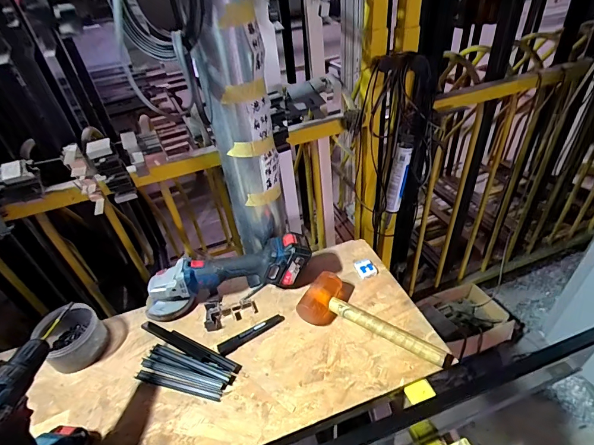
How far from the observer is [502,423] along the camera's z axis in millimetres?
1366

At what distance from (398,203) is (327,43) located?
87.1 centimetres

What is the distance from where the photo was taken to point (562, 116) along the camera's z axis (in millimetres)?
1282

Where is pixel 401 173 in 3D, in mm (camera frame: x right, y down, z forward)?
(307, -145, 1026)

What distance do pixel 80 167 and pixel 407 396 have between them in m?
0.774

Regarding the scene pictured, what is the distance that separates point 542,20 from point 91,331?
265.4 cm

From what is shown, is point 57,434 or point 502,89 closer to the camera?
point 57,434

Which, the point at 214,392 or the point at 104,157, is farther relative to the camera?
the point at 104,157

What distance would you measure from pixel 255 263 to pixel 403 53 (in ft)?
2.046

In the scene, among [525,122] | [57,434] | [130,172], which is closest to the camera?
[57,434]

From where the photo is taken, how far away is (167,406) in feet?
2.072

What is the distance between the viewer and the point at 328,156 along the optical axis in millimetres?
1122

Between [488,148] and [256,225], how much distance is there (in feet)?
3.097

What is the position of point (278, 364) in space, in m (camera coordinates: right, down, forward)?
(-0.035, 0.273, 0.668)

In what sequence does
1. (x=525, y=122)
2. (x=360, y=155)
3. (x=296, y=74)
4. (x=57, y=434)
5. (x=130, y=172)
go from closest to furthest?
(x=57, y=434) < (x=130, y=172) < (x=360, y=155) < (x=525, y=122) < (x=296, y=74)

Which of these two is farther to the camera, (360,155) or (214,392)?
(360,155)

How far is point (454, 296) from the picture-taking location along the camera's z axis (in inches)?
65.34

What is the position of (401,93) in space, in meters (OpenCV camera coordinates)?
(0.273, -0.339, 0.913)

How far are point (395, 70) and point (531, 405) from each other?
1.420 m

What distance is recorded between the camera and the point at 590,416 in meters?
1.360

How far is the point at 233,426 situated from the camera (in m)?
0.590

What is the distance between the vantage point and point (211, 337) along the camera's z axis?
2.396ft

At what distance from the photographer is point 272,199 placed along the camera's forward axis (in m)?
0.763
